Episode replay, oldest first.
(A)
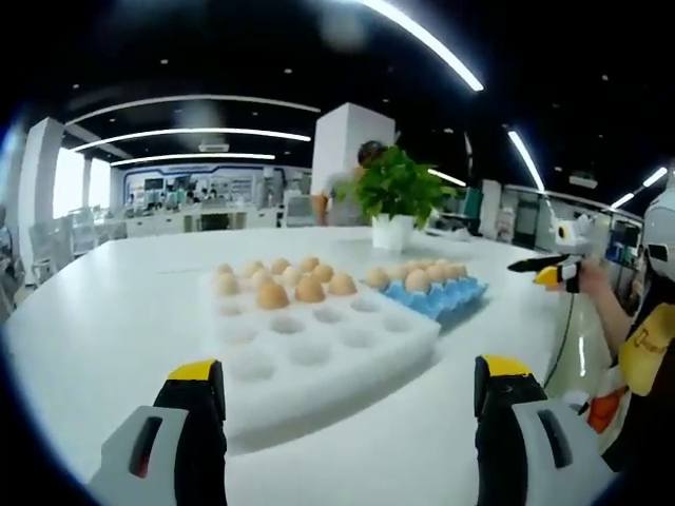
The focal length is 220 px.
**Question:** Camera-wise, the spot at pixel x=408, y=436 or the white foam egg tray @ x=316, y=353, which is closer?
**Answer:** the spot at pixel x=408, y=436

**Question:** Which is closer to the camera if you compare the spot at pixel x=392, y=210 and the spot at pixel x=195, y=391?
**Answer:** the spot at pixel x=195, y=391

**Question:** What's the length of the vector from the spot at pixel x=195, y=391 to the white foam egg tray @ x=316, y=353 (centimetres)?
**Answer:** about 13 centimetres

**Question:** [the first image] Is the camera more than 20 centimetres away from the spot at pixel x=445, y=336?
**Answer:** yes

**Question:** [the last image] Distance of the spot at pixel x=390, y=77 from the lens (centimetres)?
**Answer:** about 239 centimetres

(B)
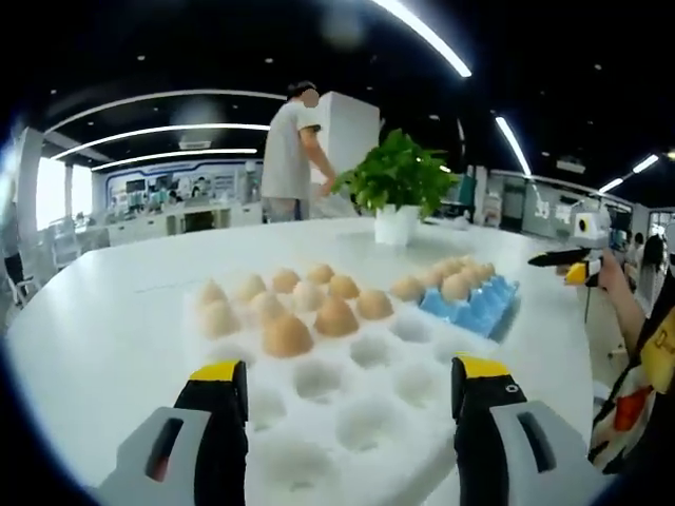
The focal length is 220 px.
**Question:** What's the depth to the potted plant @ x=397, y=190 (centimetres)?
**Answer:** about 58 centimetres

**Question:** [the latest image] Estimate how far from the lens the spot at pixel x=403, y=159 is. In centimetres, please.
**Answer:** about 54 centimetres

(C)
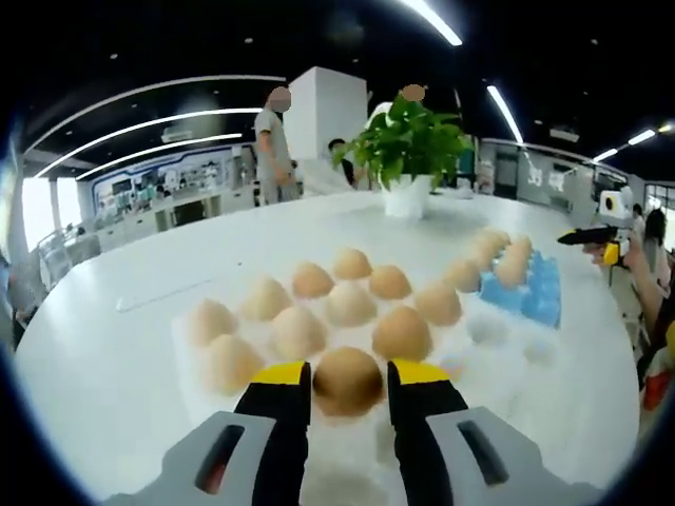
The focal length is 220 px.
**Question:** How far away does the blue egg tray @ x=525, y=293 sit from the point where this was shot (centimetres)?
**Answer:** about 17 centimetres

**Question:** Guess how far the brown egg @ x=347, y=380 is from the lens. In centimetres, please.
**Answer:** about 10 centimetres

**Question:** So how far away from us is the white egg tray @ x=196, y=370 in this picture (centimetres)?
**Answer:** about 11 centimetres

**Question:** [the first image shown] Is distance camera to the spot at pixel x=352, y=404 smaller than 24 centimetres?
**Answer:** yes

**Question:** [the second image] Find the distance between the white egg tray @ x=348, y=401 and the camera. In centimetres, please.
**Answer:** about 13 centimetres

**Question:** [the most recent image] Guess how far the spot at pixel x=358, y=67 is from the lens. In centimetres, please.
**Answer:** about 265 centimetres

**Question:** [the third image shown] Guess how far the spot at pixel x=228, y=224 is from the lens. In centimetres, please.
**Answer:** about 65 centimetres

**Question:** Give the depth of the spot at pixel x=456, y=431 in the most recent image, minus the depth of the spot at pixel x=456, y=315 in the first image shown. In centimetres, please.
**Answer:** -28 centimetres

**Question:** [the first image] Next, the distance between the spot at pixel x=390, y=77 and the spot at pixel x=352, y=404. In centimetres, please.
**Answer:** about 355 centimetres

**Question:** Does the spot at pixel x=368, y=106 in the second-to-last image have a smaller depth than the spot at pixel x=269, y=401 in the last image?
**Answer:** no

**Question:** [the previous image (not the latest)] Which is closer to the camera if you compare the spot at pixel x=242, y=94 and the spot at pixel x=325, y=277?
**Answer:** the spot at pixel x=325, y=277

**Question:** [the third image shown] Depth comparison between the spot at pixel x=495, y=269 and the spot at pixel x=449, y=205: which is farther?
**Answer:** the spot at pixel x=449, y=205

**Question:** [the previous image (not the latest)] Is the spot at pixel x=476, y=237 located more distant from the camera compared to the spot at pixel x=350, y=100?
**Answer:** no

